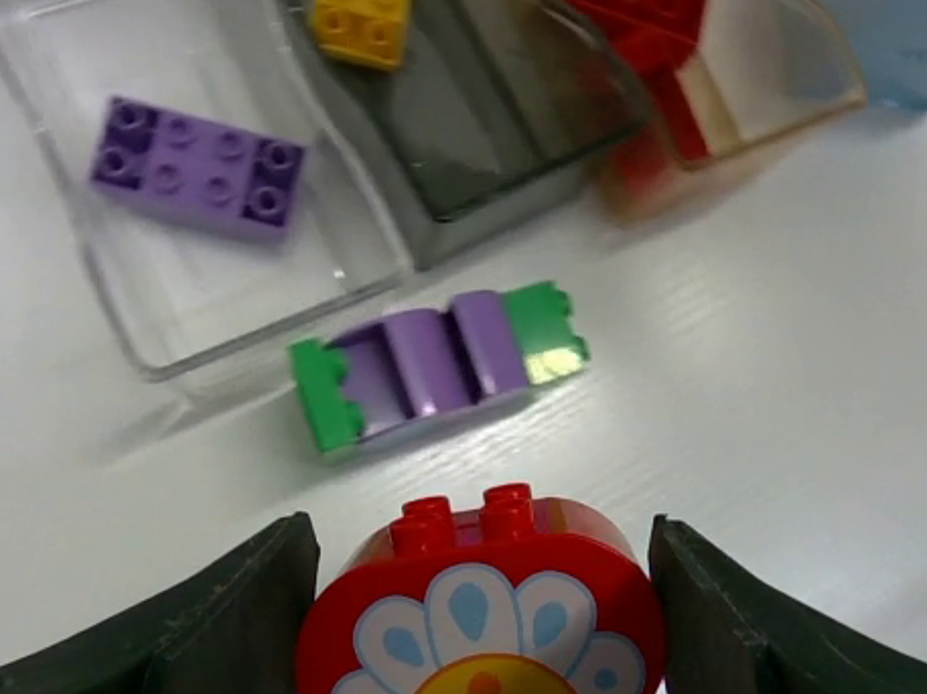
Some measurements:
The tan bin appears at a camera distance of 30.5 cm.
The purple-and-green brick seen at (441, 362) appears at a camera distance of 23.1 cm.
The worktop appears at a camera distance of 32.8 cm.
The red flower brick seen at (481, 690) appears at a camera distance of 13.0 cm.
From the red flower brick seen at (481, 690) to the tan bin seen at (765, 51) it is 27.7 cm.
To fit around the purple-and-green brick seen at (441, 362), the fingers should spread 3.1 cm.
